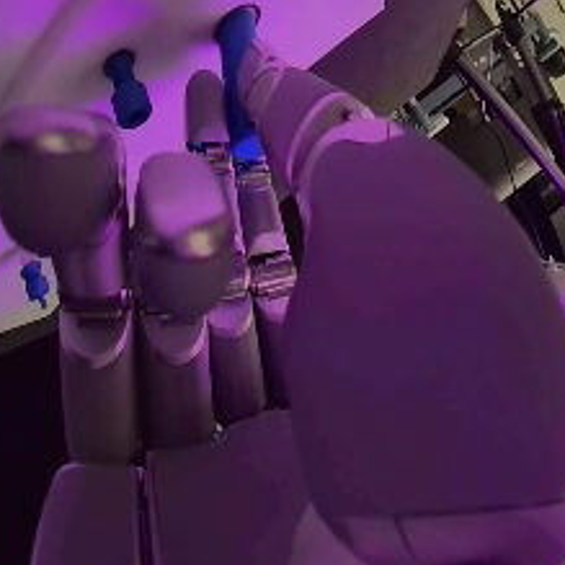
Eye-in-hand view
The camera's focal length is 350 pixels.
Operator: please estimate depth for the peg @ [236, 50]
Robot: About 117mm.
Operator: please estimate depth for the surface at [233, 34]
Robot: About 117mm.
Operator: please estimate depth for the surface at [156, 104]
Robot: About 145mm.
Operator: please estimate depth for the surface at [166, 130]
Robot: About 171mm.
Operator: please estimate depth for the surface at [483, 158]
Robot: About 1262mm.
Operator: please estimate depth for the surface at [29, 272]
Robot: About 176mm.
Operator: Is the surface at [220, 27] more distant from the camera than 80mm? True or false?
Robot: True.
